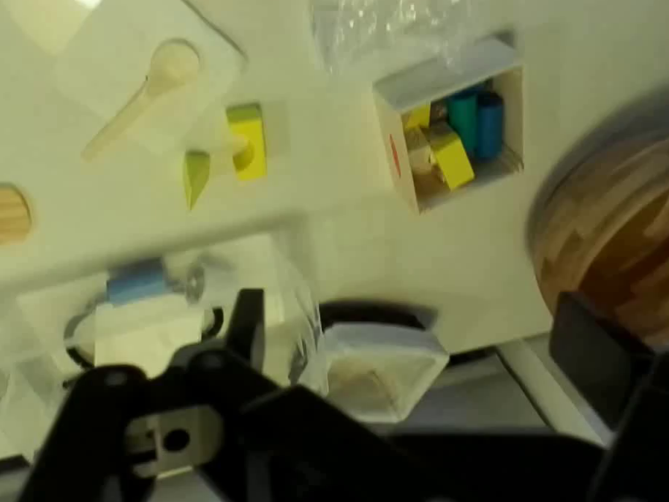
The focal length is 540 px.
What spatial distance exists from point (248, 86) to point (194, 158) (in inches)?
3.48

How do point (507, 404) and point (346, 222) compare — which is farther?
point (507, 404)

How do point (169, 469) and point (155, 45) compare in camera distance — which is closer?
point (169, 469)

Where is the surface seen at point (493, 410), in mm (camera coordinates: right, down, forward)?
(268, 272, 926)

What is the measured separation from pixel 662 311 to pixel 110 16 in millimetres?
827

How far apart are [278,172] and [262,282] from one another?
0.509 feet

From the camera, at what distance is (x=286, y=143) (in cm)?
54.8

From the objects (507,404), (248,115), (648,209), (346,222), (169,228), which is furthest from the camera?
(507,404)

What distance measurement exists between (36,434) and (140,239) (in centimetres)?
24.9

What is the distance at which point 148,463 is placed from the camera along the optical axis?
0.362 feet

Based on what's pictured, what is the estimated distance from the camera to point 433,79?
519 mm

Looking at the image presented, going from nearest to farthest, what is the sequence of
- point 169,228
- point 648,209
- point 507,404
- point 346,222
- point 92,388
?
point 92,388 → point 169,228 → point 346,222 → point 648,209 → point 507,404

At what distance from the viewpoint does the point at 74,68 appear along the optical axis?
1.447 feet

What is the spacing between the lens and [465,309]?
820mm

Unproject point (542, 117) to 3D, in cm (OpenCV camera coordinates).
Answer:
(23.8, -15.4, 63.3)

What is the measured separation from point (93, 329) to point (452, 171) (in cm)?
44.4

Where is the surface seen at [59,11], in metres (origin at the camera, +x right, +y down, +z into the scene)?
(-0.216, -0.189, 0.412)

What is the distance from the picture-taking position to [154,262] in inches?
23.00

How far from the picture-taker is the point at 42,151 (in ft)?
1.56

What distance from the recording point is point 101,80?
45.3 cm

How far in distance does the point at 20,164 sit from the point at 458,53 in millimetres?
427

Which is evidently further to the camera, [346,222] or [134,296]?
[346,222]

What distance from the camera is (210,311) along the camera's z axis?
0.65m
